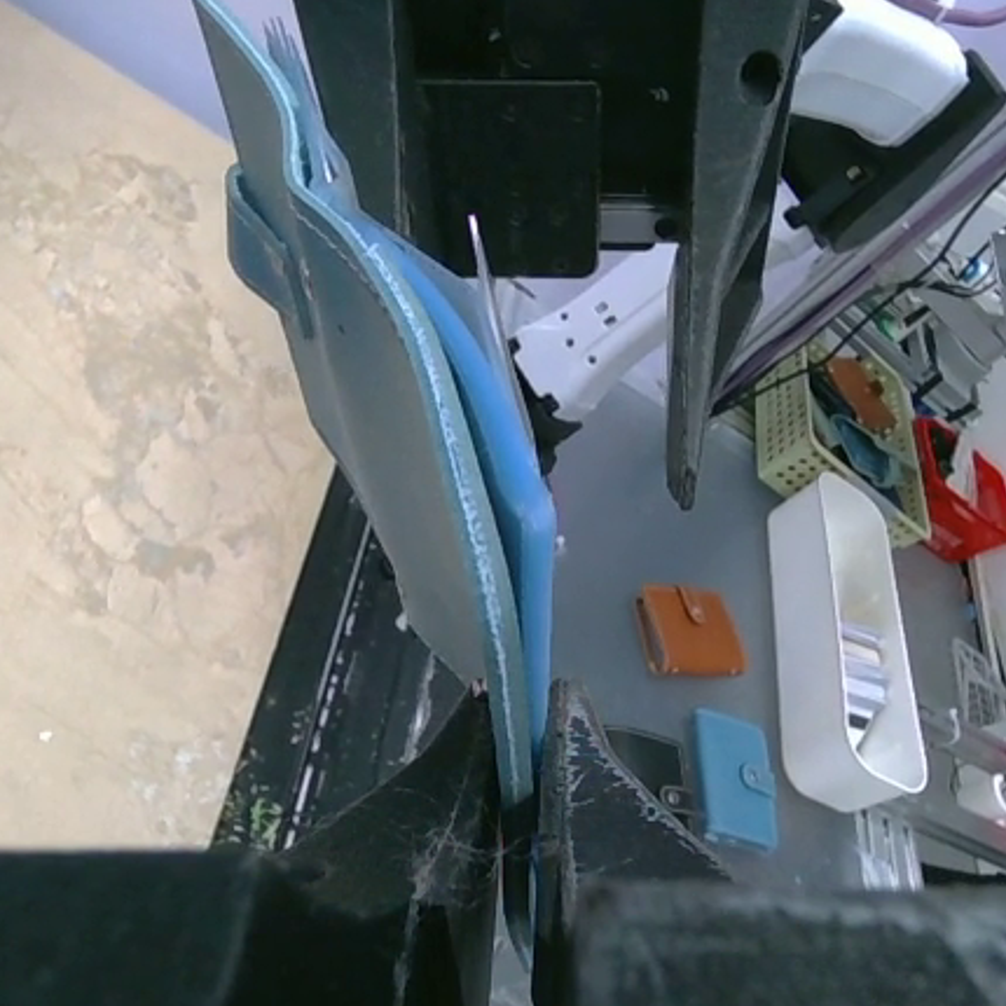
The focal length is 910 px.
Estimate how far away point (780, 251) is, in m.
0.539
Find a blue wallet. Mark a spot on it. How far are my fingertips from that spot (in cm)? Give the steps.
Where the fingertips would meet: at (532, 701), depth ≈ 14.8 cm
Blue wallet: at (735, 773), depth ≈ 73.5 cm
Ahead = object depth − fingertip depth = 73.5 − 14.8 = 58.7 cm
Right of the fingertips ≈ 13.2 cm
Down from the fingertips ≈ 15.7 cm
Distance = √(ahead² + right² + down²) = √(58.7² + 13.2² + 15.7²) = 62.2 cm
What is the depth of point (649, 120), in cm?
19.7
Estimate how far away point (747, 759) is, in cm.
75.3
